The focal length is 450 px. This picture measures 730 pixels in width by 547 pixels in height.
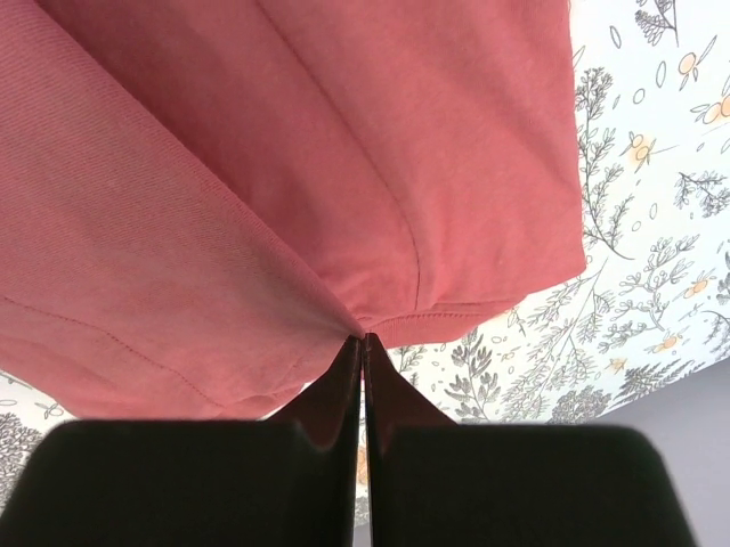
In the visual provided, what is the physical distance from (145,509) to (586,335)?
31.7 cm

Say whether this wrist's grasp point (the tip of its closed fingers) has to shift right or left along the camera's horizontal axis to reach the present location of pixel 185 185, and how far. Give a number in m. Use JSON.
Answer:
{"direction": "left", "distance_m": 0.056}

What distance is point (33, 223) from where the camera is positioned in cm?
14.5

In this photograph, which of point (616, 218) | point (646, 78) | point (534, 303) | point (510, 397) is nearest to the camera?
point (646, 78)

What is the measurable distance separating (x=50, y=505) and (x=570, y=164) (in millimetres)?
206

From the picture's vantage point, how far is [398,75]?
15.2 cm

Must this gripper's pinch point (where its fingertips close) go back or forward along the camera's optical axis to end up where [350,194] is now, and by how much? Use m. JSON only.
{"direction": "forward", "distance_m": 0.027}

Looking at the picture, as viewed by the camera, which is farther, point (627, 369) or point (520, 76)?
point (627, 369)

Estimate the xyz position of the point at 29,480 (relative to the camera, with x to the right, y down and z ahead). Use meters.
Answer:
(-0.024, 0.015, 0.032)

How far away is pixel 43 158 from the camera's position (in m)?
0.134

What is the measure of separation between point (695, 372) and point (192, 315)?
0.419 metres

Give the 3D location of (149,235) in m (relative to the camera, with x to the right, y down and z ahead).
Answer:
(-0.073, -0.015, 0.152)

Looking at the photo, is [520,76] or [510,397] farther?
[510,397]

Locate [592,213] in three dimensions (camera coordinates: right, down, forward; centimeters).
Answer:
(11.7, -3.4, 23.0)

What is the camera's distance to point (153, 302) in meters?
0.172

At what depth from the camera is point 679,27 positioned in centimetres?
17.8

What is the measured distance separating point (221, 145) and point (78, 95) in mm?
43

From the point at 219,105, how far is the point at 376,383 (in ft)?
0.343

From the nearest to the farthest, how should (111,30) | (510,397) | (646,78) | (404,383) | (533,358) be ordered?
(404,383) < (111,30) < (646,78) < (533,358) < (510,397)

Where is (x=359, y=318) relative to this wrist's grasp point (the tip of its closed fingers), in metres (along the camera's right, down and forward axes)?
(-0.001, 0.001, 0.074)

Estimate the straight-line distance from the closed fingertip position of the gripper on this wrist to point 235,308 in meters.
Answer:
0.057

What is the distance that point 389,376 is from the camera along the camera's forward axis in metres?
0.099

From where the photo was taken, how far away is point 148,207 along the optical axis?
0.480 feet

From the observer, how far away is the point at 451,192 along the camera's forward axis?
184 millimetres

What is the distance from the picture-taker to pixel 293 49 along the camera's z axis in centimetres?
13.8

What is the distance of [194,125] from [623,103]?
0.177m

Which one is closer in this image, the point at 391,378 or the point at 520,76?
the point at 391,378
